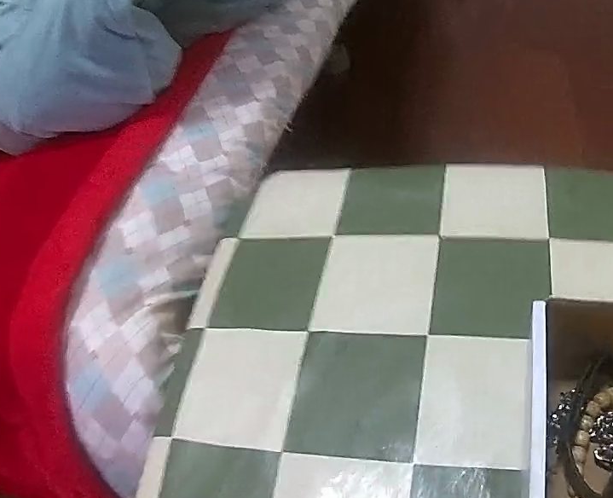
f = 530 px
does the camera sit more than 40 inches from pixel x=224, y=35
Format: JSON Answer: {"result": false}
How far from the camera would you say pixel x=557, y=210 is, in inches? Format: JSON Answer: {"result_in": 13.4}
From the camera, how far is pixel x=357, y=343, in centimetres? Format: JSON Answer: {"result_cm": 31.4}
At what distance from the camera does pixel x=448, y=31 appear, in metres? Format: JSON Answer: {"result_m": 1.477}
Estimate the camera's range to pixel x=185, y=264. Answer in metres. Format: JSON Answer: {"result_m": 0.432}
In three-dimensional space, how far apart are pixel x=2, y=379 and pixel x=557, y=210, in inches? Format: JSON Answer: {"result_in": 17.3}
